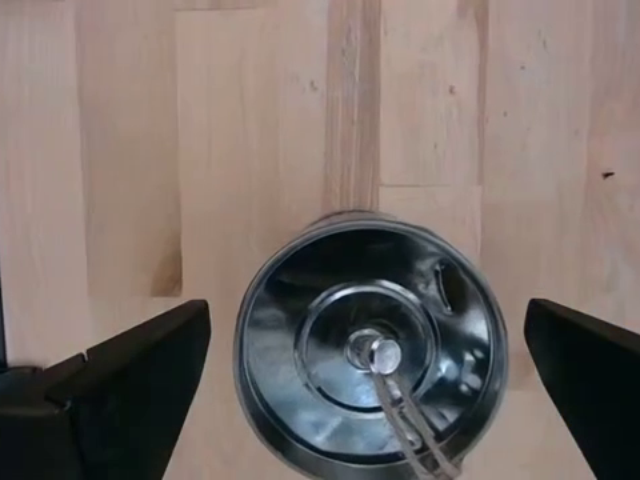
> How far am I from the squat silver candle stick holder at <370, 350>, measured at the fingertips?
roughly 1.0 centimetres
